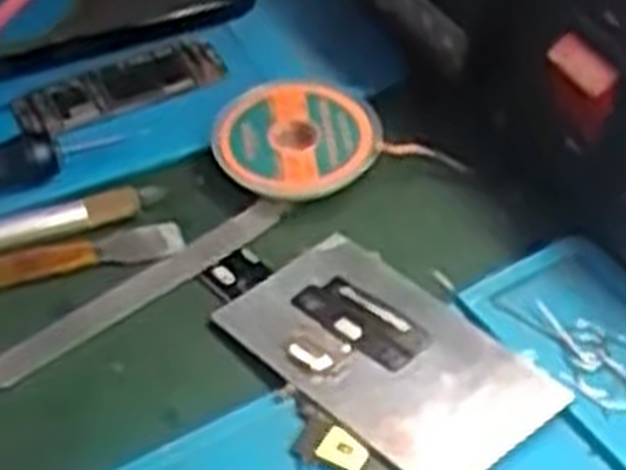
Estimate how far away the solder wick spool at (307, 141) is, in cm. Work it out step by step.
Edges: (209, 141), (383, 140)
Physical span ≈ 4.8 cm
Span in pixels = √((383 - 209)² + (141 - 140)²) = 174 px
Focal length ≈ 1280 px
Depth = focal length · physical span / span in pixels = 1280 · 4.8 / 174 = 35.3 cm
